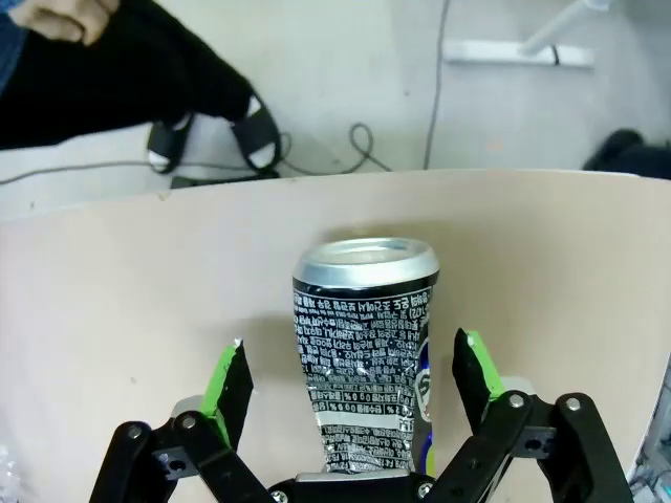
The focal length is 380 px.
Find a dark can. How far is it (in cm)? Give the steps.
Location: (362, 290)
Endpoints: (300, 355), (418, 355)
Apparent size = 418 - 300 = 118 px
Real size ≈ 3.8 cm
Depth = focal length * real size / apparent size = 380 * 3.8 / 118 = 12.2 cm
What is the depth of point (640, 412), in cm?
16.2
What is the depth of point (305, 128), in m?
0.975
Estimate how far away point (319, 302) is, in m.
0.117
